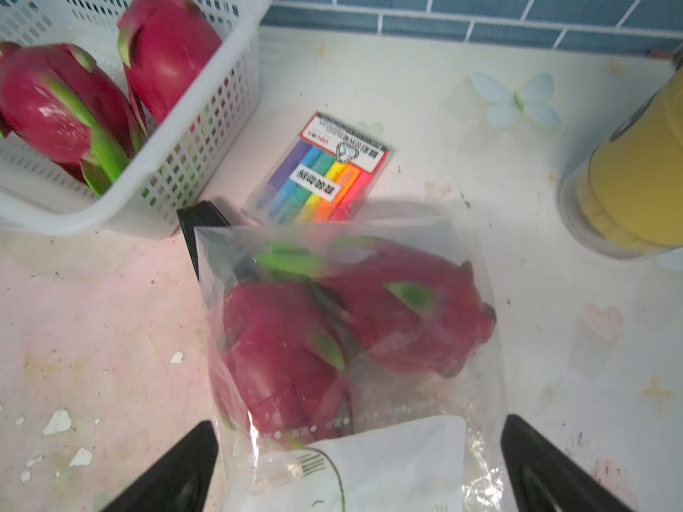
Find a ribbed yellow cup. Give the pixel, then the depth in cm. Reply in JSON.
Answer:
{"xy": [669, 155], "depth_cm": 20.1}

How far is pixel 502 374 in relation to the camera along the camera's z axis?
0.245 metres

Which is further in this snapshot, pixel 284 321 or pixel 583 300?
pixel 583 300

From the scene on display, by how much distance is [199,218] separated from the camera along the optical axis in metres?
0.274

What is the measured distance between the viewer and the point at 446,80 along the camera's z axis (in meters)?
0.370

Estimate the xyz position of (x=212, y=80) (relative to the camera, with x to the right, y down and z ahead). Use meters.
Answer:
(-0.097, -0.123, 0.225)

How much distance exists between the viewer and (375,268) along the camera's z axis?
0.196 meters

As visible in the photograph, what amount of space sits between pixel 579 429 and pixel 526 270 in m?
0.132

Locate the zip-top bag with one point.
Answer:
(425, 399)

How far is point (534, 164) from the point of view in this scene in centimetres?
32.2

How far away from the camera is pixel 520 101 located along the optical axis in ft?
1.170

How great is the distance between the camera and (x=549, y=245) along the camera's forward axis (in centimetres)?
28.6

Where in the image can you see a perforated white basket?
(185, 146)

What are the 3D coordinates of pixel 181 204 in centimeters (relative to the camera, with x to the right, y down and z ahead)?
(-15.2, -4.6, 28.1)

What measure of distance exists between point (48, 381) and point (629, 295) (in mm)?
537

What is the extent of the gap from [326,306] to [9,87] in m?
0.296

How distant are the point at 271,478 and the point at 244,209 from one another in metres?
0.221

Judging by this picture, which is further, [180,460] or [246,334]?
[246,334]

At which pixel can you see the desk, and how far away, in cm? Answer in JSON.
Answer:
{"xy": [70, 310], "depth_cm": 27.8}

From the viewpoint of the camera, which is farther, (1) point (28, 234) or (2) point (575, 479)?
(1) point (28, 234)

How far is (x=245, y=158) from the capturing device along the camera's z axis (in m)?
0.332

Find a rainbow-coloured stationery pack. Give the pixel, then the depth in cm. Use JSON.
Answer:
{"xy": [323, 177], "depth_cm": 30.4}
